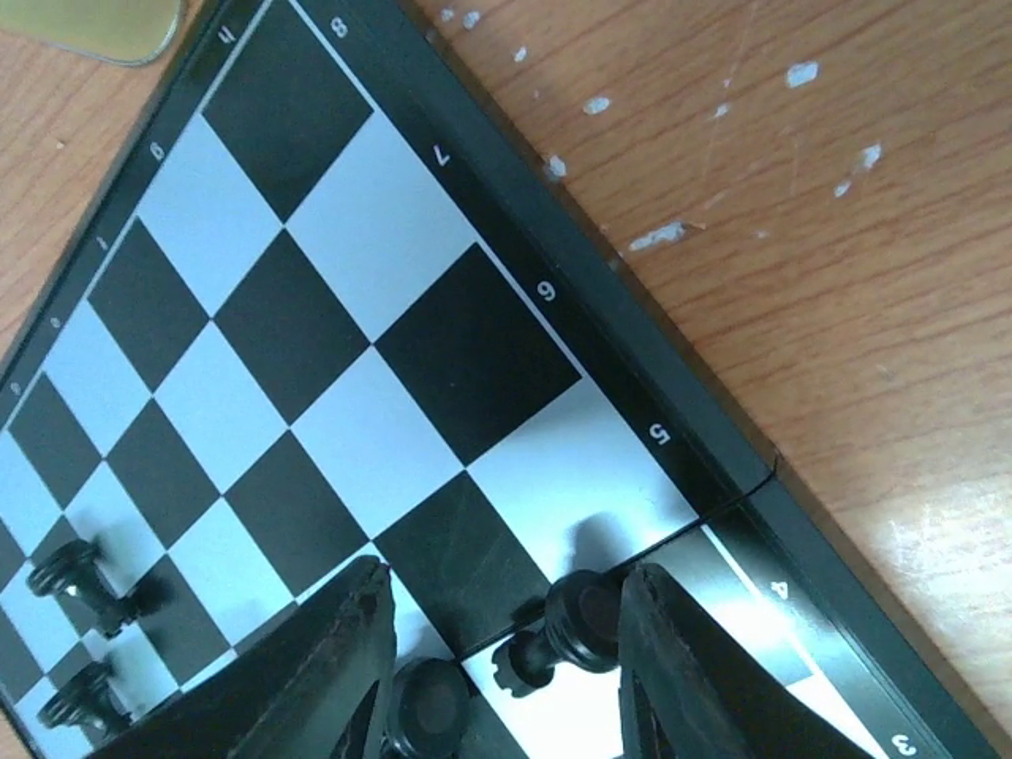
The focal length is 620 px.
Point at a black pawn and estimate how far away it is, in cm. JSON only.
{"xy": [68, 573], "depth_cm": 17.1}
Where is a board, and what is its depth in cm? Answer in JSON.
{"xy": [328, 339], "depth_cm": 13.0}
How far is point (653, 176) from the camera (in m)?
0.113
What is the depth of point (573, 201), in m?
0.116
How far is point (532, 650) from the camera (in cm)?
11.8
